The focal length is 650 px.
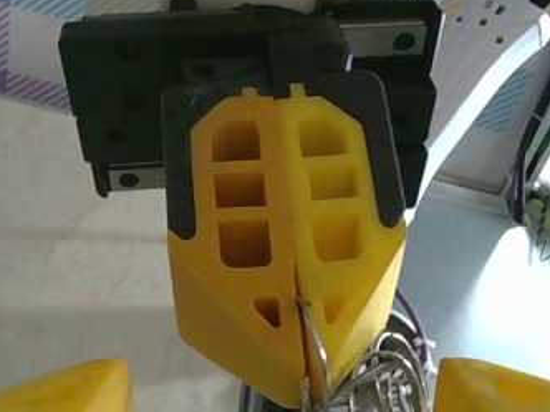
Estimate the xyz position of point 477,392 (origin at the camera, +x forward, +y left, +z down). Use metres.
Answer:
(0.080, -0.024, 0.022)

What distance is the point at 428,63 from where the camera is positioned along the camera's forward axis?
18.4 centimetres

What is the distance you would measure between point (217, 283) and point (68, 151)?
599 millimetres

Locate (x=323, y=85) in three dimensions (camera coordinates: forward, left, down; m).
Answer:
(0.149, -0.011, -0.028)

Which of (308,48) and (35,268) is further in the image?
(35,268)

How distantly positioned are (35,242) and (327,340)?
0.500 metres

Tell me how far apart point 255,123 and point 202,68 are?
0.086 feet

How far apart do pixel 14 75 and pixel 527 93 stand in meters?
0.630

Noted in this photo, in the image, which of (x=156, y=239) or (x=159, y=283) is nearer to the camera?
(x=159, y=283)

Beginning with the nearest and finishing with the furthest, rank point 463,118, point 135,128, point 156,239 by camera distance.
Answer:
point 135,128 < point 463,118 < point 156,239

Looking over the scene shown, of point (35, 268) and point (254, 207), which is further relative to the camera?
point (35, 268)

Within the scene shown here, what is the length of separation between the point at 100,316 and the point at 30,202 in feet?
0.498

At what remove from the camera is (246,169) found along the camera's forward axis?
0.138 meters

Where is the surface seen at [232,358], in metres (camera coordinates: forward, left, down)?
(0.135, 0.009, 0.031)

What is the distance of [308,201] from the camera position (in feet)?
0.449

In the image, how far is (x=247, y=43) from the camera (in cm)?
16.0

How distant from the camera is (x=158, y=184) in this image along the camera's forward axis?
0.647 ft

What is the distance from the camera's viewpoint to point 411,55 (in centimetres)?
18.1

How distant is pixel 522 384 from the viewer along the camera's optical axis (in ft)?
0.274

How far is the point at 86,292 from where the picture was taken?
1.790 feet

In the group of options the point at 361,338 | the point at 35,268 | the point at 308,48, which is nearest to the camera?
the point at 361,338

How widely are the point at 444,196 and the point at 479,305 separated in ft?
0.596

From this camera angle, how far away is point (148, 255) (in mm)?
596
